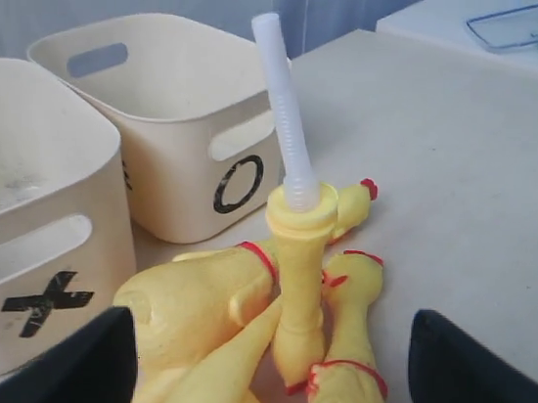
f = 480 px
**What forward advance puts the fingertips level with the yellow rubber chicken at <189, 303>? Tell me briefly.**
Around 0.179 metres forward.

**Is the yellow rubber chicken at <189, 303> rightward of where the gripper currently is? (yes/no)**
no

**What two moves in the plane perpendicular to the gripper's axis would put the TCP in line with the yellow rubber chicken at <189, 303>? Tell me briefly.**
You'd move 0.055 metres left and 0.098 metres down.

